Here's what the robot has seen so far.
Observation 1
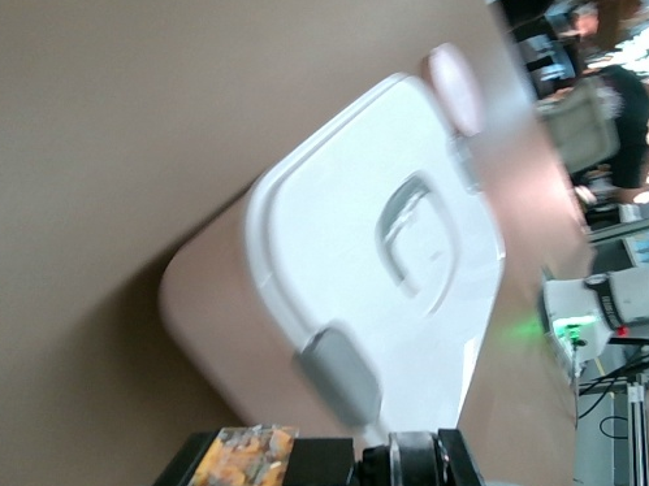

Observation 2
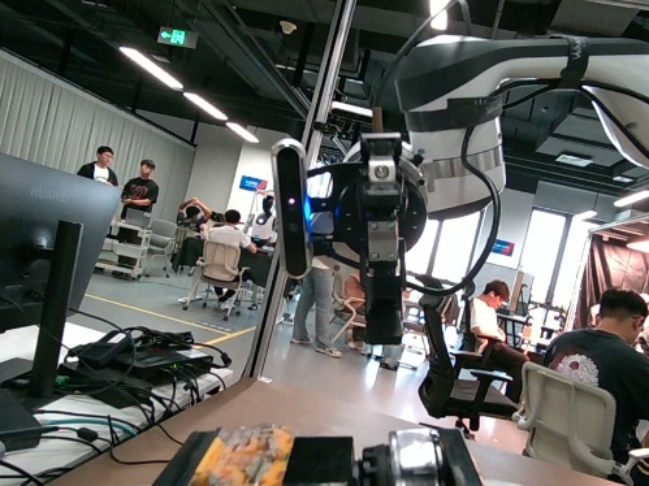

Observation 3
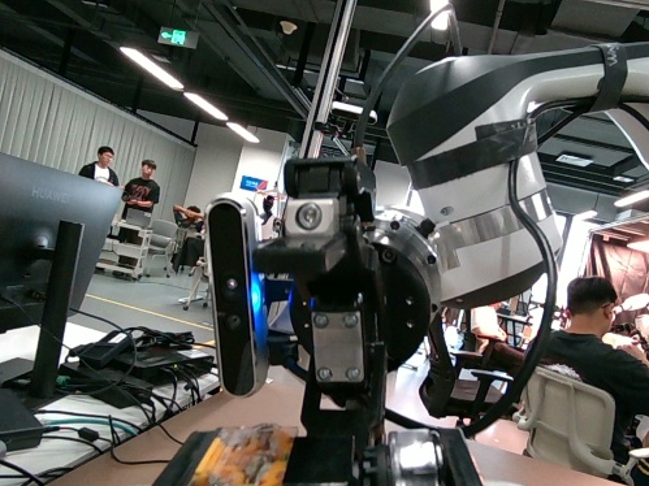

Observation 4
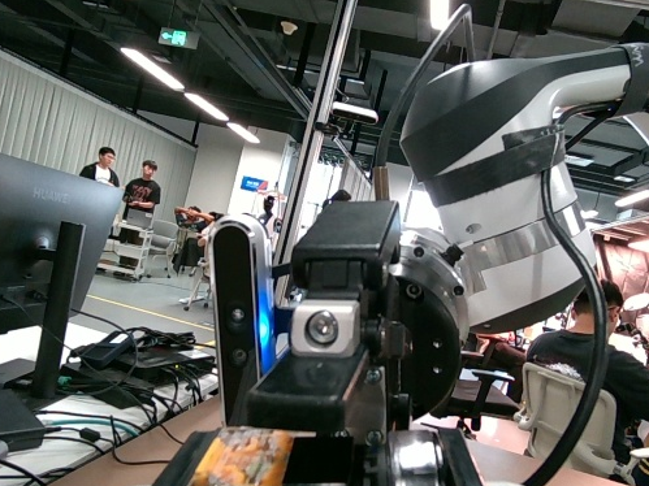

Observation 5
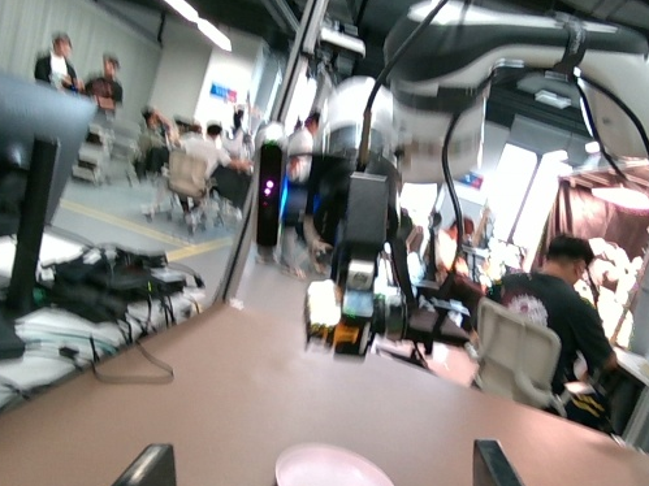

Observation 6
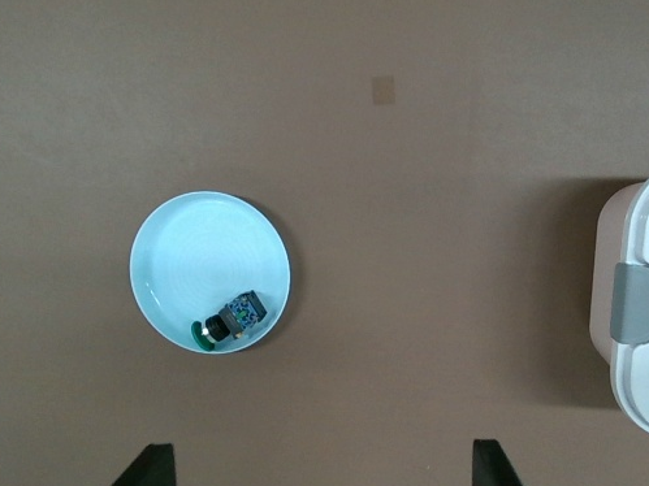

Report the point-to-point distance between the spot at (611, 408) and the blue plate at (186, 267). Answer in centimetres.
Approximately 50.6 cm.

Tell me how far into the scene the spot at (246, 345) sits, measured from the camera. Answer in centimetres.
Approximately 56.4 cm.

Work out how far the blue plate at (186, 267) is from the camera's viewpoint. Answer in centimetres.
Approximately 58.8 cm.

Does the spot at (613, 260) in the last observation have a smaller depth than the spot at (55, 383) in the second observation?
Yes.

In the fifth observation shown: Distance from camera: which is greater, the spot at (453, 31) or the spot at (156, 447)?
The spot at (453, 31).

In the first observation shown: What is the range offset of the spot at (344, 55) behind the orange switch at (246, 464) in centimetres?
Approximately 59.4 cm.

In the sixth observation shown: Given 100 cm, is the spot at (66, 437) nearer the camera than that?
Yes.

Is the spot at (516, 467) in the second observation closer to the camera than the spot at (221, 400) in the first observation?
No.

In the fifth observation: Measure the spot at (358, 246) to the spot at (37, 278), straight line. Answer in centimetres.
Approximately 95.2 cm.

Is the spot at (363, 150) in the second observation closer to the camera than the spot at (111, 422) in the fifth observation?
Yes.

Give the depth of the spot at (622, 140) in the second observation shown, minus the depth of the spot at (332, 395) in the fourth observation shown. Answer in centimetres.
35.9 cm.

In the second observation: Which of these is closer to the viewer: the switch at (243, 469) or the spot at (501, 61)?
The switch at (243, 469).

